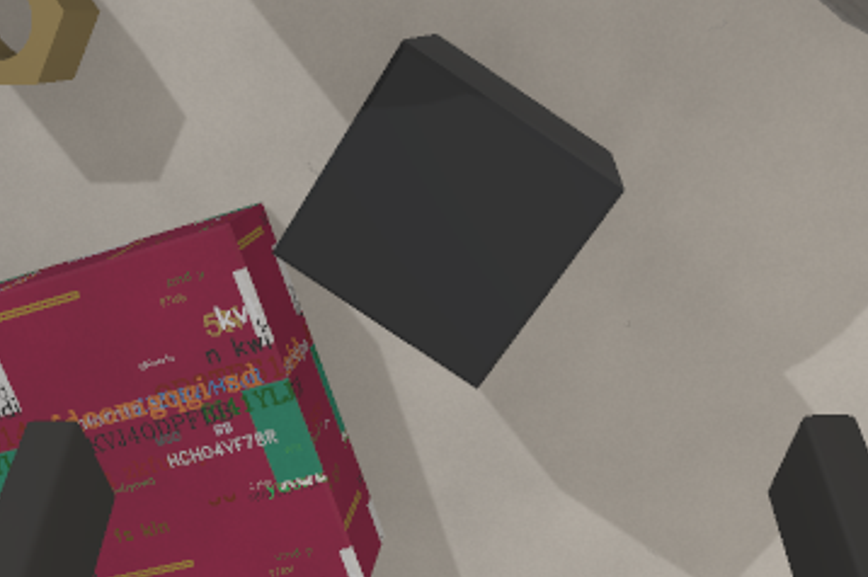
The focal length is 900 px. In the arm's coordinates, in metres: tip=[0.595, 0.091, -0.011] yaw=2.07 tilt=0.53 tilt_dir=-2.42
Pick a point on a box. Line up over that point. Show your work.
Box: at (158, 410)
Where the gripper would land: (462, 378)
Offset right in the image ≈ -0.062 m
Offset up in the image ≈ -0.017 m
Image right, in the arm's axes = (cos(yaw), sin(yaw)) = (cos(2.07), sin(2.07)) = (-0.479, 0.878)
Image up, in the arm's axes = (-sin(yaw), cos(yaw)) = (-0.878, -0.479)
Move = offset right × image right + offset up × image up = -0.062 × (-0.479, 0.878) + (-0.017) × (-0.878, -0.479) = (0.045, -0.046) m
Target = tip + move = (0.595, 0.091) + (0.045, -0.046) = (0.640, 0.045) m
Length of the move = √(0.045² + (-0.046)²) = 0.064 m
Lined up already (within 0.02 m)? 0.064 ≥ 0.02, so no
